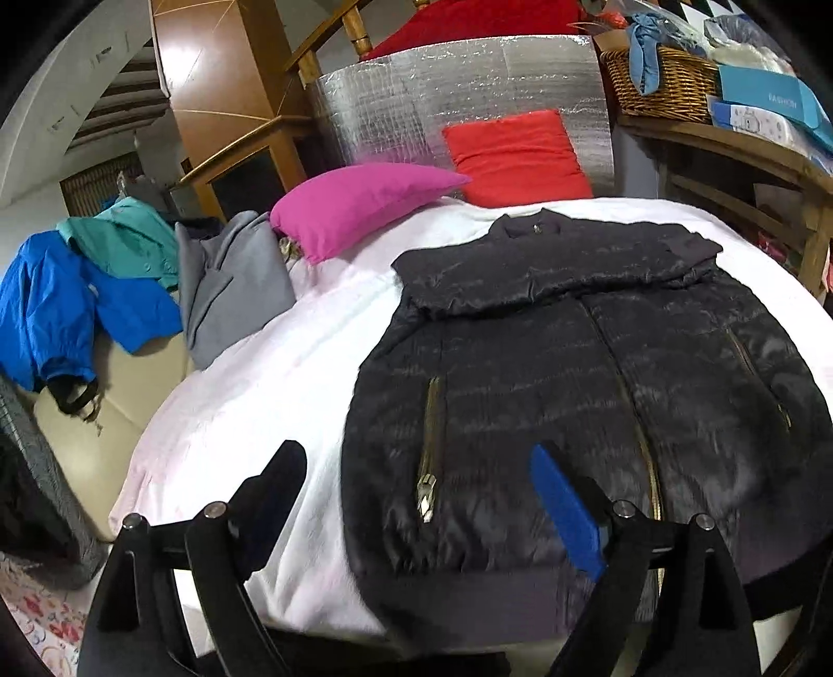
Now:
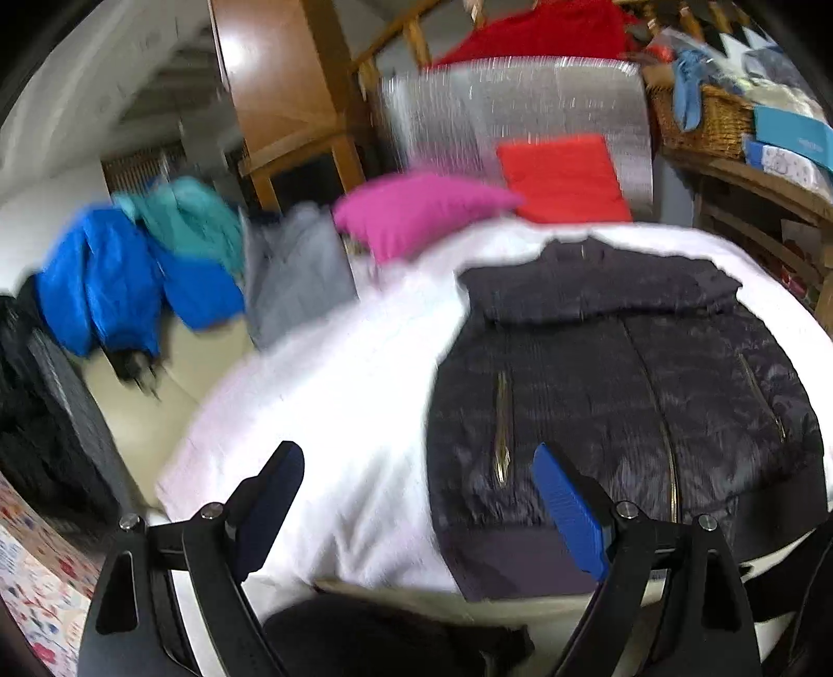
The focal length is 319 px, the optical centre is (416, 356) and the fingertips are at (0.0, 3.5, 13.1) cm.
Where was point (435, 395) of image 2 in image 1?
[353, 407]
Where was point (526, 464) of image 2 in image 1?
[456, 496]
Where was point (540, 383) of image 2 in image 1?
[479, 386]
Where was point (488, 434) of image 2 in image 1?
[412, 457]
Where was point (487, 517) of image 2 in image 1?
[410, 561]
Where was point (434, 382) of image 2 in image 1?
[353, 392]
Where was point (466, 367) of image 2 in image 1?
[389, 371]
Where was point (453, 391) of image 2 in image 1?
[372, 402]
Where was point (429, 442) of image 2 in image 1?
[343, 468]
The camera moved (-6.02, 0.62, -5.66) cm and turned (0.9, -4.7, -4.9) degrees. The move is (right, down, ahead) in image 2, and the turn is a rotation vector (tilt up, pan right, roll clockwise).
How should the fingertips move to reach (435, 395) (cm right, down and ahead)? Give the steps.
Same point in image 1: (353, 407)
Lens distortion: small
Corrected for the turn = (353, 407) rotated by (-0.9, 4.7, 4.9) degrees = (375, 407)
Shift in x = 375 − 435 = -60 px
Pixels from centre = 375 − 416 = -41 px
Depth = (focal length × move right − pixels from centre × move ahead) ÷ shift = (319 × (-6.02) − (-41) × (-5.66)) ÷ (-60) = (-1920.38 − 232.06) ÷ (-60) = -2152.44 ÷ (-60) = 35.9 cm
Right of the camera = (x − centre x) × depth ÷ focal length = (435 − 416) × 35.9 ÷ 319 = 2.1 cm
Down from the camera = (y − centre y) × depth ÷ focal length = (395 − 356) × 35.9 ÷ 319 = 4.4 cm
Offset = (right, down, depth) − fingertips = (2.1, 4.4, 35.9) − (0.0, 3.5, 13.1) = (2.1, 0.9, 22.8) cm
Would closing now pinch that exact spot? no
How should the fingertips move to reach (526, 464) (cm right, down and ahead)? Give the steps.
Same point in image 1: (456, 496)
Lens distortion: too large to triangulate
Depth ≈ 25.7 cm
Right of the camera ≈ 9.6 cm
Down from the camera ≈ 9.5 cm
Offset = (right, down, depth) − fingertips = (9.6, 9.5, 25.7) − (0.0, 3.5, 13.1) = (9.6, 6.0, 12.6) cm
Would closing now pinch that exact spot? no
